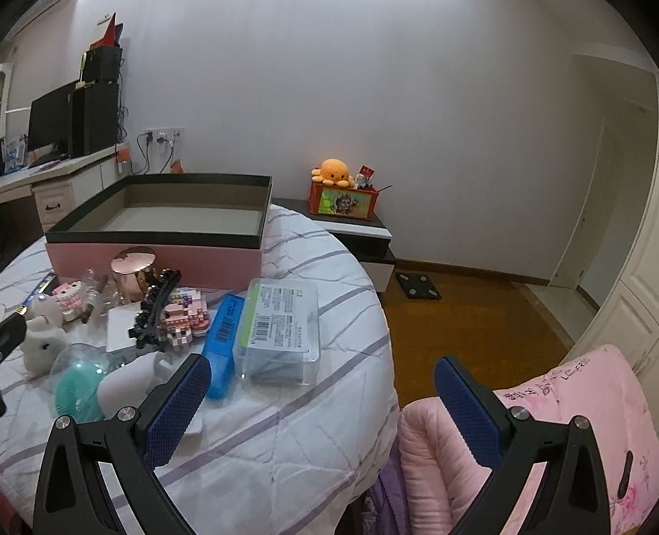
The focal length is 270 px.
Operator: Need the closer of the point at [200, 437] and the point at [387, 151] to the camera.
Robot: The point at [200, 437]
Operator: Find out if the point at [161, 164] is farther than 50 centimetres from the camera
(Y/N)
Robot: Y
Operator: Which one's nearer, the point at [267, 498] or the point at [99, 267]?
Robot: The point at [267, 498]
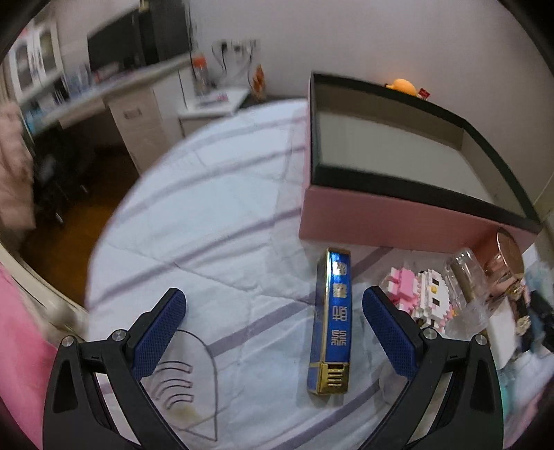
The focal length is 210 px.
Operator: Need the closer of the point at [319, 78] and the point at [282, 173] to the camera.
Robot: The point at [282, 173]
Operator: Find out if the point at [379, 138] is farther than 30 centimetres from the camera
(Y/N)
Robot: N
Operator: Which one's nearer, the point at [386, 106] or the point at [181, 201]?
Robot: The point at [181, 201]
